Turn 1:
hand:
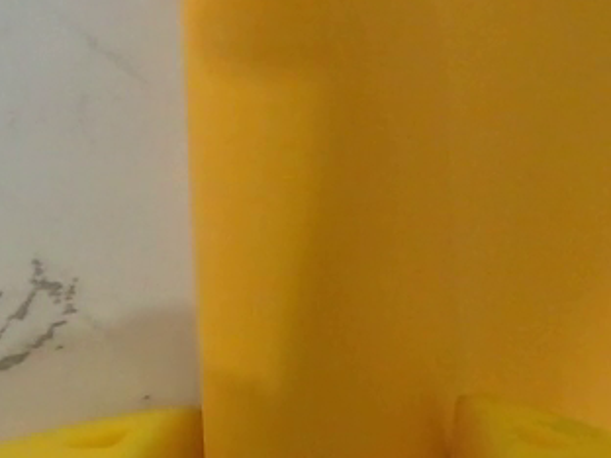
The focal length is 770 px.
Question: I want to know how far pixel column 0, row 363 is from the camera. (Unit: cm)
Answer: 8.3cm

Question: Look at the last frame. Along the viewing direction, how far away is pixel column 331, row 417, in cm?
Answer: 8.7cm

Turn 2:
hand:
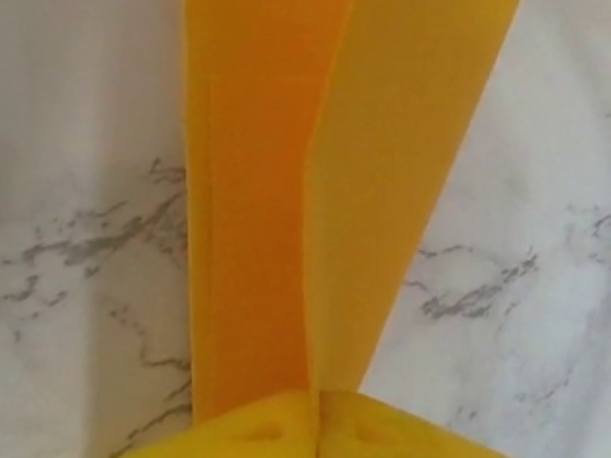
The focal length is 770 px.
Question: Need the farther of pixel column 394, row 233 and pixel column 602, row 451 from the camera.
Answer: pixel column 602, row 451

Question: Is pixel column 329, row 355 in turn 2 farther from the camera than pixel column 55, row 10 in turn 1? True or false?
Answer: true

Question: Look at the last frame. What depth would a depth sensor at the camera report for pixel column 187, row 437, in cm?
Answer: 7.8cm

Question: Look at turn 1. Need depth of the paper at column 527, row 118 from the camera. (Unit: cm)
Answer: 8.9cm

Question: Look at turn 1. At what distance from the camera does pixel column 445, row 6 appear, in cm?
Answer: 8.3cm

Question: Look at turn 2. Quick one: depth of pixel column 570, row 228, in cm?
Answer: 13.7cm

